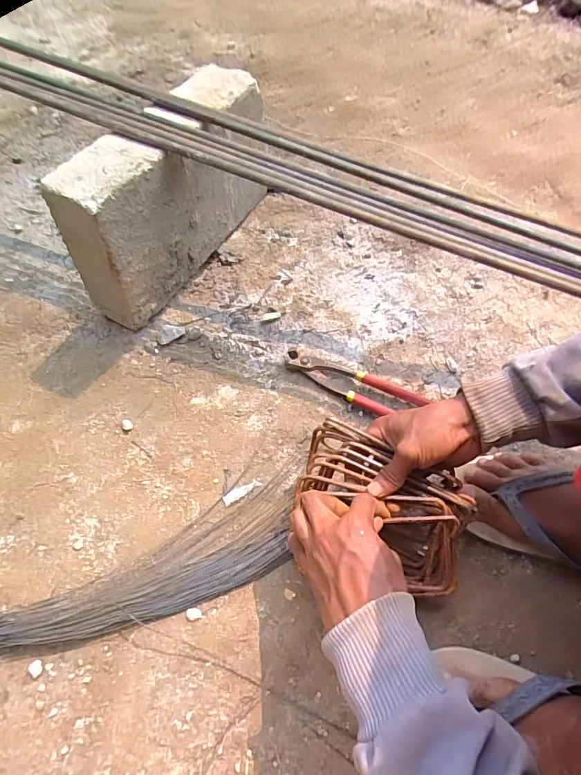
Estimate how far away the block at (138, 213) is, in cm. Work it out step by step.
Edges: (63, 240), (263, 103)
True size ≈ 32.9 cm
Size in the image = √((263 - 63)² + (240 - 103)²) = 242 px
Focal length ≈ 420 px
Distance from the camera = focal length · true size / size in the image = 420 · 32.9 / 242 = 57.1 cm
